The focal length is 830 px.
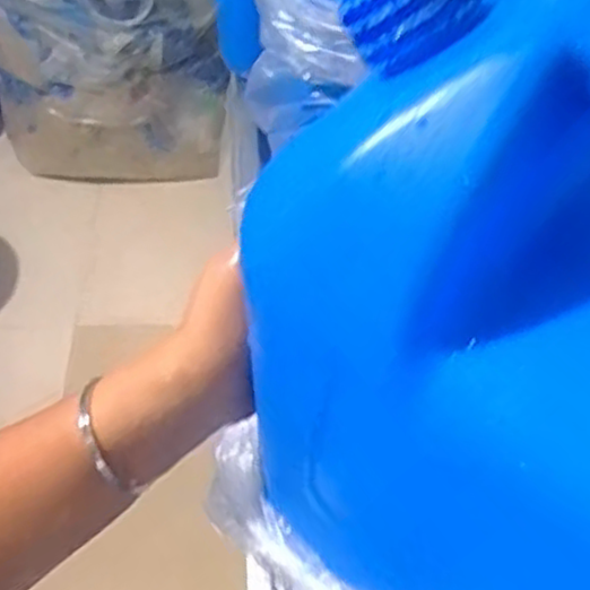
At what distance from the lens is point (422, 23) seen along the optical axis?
0.24 m

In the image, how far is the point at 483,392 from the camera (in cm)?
24.0

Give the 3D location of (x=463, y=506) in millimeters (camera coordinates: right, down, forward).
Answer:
(52, 65, 271)

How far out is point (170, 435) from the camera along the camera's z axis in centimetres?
36.1

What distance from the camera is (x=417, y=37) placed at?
0.791ft

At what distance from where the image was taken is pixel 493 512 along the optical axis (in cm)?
26.3

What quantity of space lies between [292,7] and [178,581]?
6.213ft

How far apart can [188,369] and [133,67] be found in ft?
4.66

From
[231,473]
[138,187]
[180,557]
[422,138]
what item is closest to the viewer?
[422,138]

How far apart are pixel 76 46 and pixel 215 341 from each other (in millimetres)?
1454

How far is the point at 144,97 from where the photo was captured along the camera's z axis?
1.71 meters

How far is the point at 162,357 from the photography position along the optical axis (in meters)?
0.36

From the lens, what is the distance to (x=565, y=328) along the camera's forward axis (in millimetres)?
235

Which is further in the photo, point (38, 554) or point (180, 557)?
point (180, 557)

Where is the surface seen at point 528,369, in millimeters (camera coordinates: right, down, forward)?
(63, 20, 236)

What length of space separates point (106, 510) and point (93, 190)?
1.72 m

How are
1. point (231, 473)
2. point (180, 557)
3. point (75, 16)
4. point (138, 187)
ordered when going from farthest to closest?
point (180, 557) > point (138, 187) > point (75, 16) > point (231, 473)

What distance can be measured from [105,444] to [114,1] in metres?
1.44

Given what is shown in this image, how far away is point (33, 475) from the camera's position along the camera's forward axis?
0.37 meters

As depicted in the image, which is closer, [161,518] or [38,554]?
[38,554]

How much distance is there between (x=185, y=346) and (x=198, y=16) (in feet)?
4.55

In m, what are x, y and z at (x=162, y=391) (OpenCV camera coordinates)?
(-0.056, 0.040, 0.350)
